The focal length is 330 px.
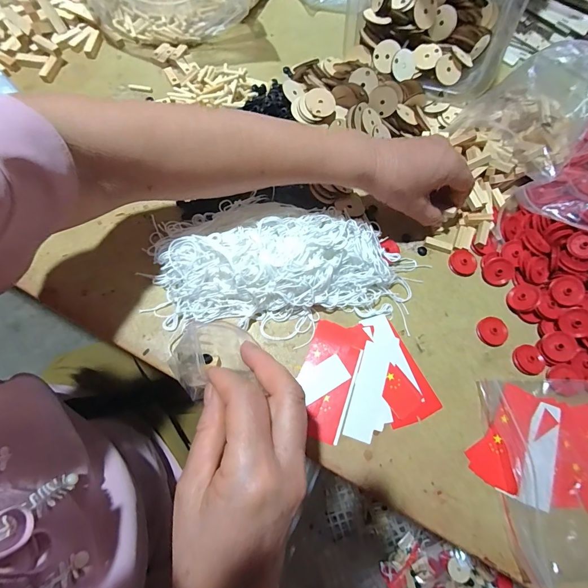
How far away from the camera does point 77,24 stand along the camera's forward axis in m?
0.447

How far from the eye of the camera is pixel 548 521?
0.276 m

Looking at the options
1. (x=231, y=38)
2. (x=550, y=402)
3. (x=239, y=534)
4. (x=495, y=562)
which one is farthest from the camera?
(x=231, y=38)

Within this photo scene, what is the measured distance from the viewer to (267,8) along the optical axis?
49.0 cm

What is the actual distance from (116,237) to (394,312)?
1.000ft

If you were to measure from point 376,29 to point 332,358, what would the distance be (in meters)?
0.394

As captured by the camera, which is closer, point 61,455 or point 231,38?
point 61,455

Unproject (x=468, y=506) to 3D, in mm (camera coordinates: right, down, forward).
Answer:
(147, 180, 283)

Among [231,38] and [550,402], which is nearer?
[550,402]

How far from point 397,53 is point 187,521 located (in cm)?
50.2

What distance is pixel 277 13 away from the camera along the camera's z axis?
0.495 metres

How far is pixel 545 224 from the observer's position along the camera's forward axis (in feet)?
1.176

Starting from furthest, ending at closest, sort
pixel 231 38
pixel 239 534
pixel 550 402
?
pixel 231 38 > pixel 550 402 > pixel 239 534

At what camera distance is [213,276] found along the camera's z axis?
12.37 inches

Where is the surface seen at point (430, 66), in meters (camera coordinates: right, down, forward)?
(0.171, -0.284, 0.418)

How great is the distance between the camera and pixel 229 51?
461 mm

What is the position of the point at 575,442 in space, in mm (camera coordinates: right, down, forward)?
(254, 134, 302)

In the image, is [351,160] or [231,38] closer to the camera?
[351,160]

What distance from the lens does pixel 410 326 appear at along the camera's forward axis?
0.342m

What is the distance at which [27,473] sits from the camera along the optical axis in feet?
0.818

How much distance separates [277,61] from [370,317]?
375 millimetres

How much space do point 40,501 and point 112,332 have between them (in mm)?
141

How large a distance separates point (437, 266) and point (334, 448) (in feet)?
0.716
